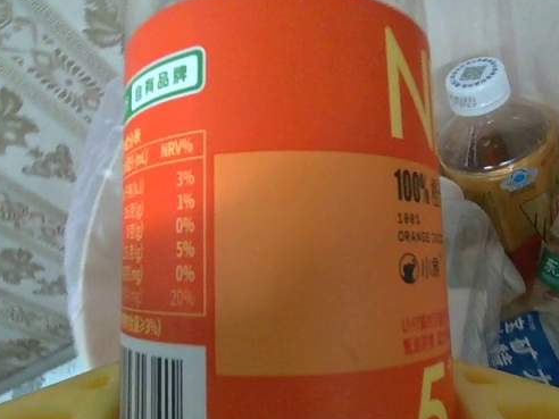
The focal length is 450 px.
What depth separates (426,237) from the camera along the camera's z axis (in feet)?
0.234

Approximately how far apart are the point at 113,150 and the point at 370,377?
19.3cm

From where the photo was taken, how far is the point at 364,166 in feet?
0.211

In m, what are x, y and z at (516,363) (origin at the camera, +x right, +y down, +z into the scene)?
(0.114, 0.074, 0.211)

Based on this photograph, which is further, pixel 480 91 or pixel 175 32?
pixel 480 91

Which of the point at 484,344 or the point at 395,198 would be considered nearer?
the point at 395,198

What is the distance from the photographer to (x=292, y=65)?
6.3 centimetres

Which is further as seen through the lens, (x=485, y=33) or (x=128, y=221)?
(x=485, y=33)

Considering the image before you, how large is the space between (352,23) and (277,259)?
37 mm

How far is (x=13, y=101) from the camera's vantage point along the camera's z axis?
0.333 m

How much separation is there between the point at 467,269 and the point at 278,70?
0.222 metres

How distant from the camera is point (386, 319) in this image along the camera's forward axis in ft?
0.206

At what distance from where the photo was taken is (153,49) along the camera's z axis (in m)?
0.071

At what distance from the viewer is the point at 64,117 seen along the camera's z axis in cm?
35.4

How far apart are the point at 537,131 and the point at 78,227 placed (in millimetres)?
241

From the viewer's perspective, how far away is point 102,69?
0.332 metres

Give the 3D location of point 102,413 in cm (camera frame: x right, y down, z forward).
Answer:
(-2.8, 3.2, 6.9)

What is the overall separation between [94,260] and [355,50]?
0.161 meters

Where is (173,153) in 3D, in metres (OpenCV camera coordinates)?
(-0.016, -0.008, 0.065)

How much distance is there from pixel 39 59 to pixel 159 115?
305 mm

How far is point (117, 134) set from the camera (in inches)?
8.83
